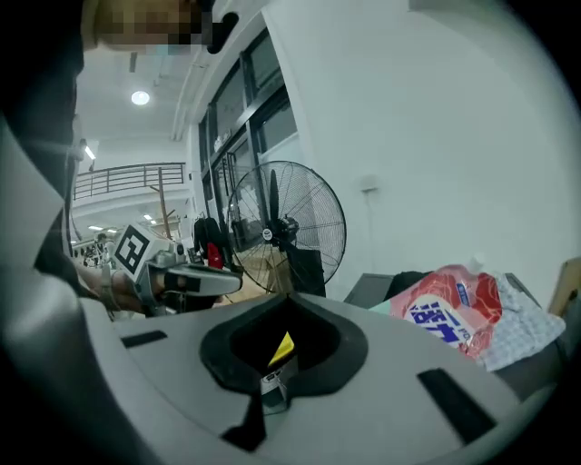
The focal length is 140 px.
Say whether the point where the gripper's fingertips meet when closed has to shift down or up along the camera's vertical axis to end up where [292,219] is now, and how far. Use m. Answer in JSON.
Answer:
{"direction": "up", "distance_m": 0.099}

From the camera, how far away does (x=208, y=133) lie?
2.592m

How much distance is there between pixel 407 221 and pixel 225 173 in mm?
2633

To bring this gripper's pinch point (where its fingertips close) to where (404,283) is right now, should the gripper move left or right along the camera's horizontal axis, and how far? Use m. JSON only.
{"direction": "right", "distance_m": 0.368}

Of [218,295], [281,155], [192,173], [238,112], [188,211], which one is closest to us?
[218,295]

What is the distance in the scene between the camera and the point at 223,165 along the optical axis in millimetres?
2262

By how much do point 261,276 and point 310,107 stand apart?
56.66 inches

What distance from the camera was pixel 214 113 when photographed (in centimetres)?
254.2

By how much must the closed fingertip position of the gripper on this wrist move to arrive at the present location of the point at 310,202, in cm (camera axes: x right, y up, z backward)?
(10.8, 17.7, -57.2)

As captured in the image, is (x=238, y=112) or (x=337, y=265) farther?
(x=238, y=112)

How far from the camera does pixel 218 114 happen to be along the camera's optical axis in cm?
240.0

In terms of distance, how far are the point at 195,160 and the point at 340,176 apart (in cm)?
410.3

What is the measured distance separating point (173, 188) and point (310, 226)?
15.444 ft

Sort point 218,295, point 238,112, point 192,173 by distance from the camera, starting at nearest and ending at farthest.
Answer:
point 218,295 → point 238,112 → point 192,173

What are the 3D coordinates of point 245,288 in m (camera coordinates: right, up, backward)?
(-0.468, -0.629, -1.302)

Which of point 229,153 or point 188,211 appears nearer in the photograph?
point 229,153

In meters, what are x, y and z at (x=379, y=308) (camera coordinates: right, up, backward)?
(0.168, -0.153, -0.210)

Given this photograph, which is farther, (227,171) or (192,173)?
(192,173)

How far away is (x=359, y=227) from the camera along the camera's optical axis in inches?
29.58

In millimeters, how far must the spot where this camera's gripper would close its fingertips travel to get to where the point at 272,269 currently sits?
1159

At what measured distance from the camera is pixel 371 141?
595 mm

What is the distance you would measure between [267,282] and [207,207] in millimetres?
3151

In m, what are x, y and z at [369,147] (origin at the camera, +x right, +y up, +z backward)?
(0.423, 0.428, -0.612)

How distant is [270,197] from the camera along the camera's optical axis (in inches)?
28.40

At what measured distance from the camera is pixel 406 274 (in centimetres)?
36.9

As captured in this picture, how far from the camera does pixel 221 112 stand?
2.260 meters

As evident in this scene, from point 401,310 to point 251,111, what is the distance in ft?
7.366
